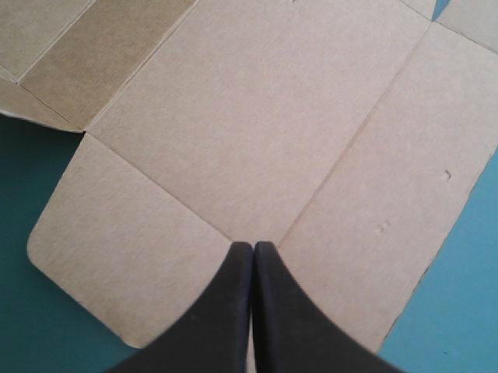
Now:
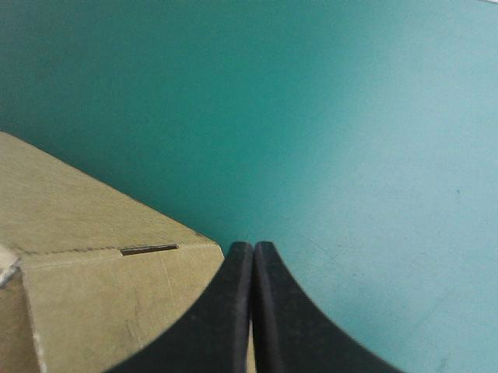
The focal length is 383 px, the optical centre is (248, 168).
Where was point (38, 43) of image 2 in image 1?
out of view
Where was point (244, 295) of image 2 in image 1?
on the gripper
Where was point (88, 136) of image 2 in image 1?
out of view
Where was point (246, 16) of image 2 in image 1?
out of view
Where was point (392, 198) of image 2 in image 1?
out of view
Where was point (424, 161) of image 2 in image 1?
out of view
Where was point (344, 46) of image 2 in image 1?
out of view
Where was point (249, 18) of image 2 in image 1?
out of view
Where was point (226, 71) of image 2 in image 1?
out of view
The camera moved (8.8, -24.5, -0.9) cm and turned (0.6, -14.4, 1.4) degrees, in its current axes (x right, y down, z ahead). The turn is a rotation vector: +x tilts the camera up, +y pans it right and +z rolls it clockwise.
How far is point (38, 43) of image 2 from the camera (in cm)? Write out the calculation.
Same point in image 1: out of view, so can't triangulate
Depth by eye ≈ 55.2 cm
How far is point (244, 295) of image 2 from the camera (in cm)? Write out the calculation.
Same point in image 1: it moves with the camera, so can't triangulate
Depth by eye ≈ 8.8 cm
